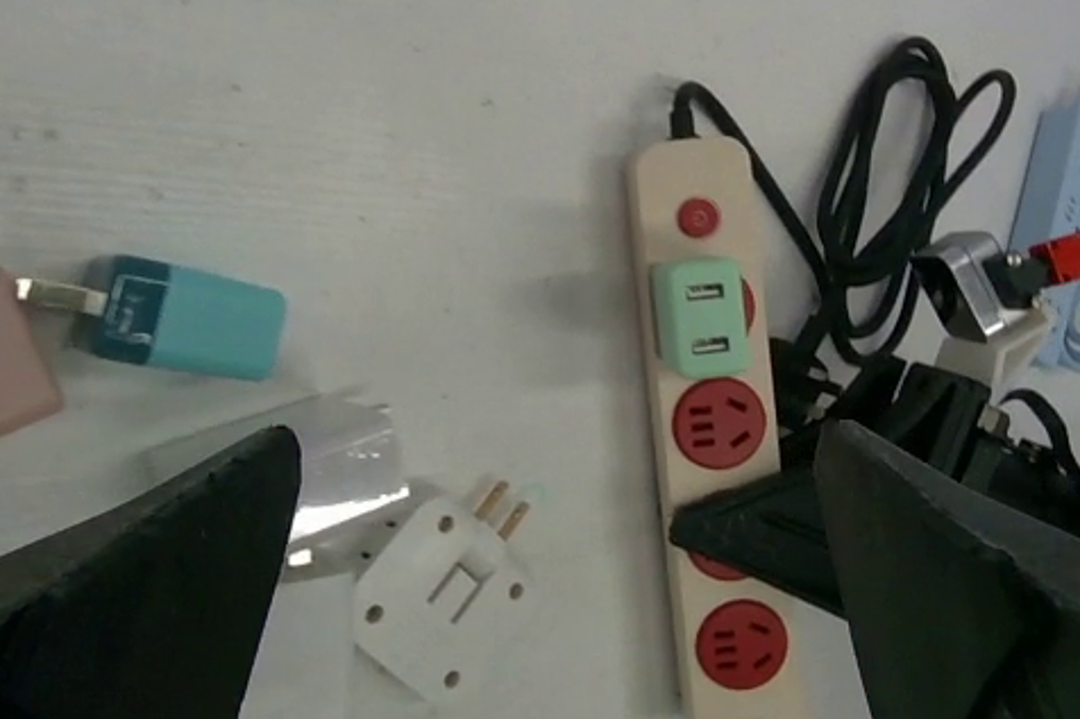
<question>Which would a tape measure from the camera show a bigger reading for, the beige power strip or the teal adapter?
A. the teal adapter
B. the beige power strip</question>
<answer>B. the beige power strip</answer>
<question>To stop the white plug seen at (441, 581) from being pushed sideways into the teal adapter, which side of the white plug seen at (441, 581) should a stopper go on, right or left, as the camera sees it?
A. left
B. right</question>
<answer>A. left</answer>
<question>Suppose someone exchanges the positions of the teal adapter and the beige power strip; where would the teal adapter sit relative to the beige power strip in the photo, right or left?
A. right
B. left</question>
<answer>A. right</answer>
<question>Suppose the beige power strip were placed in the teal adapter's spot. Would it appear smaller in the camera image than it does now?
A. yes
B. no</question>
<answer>B. no</answer>
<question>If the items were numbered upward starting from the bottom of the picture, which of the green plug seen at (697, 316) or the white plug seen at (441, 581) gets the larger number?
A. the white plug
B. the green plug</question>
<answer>B. the green plug</answer>
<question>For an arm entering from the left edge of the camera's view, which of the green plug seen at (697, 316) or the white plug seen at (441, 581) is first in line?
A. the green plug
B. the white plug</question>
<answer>B. the white plug</answer>
